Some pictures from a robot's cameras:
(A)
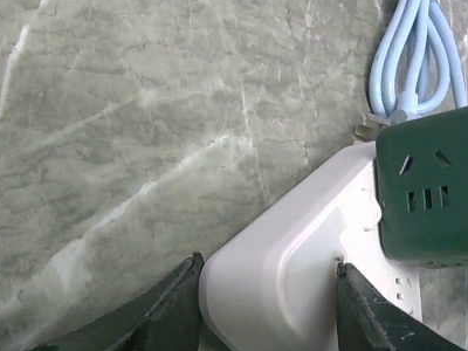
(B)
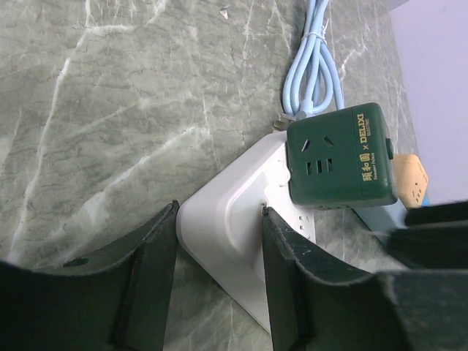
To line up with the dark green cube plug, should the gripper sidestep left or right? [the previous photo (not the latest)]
right

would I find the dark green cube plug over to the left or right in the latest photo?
right

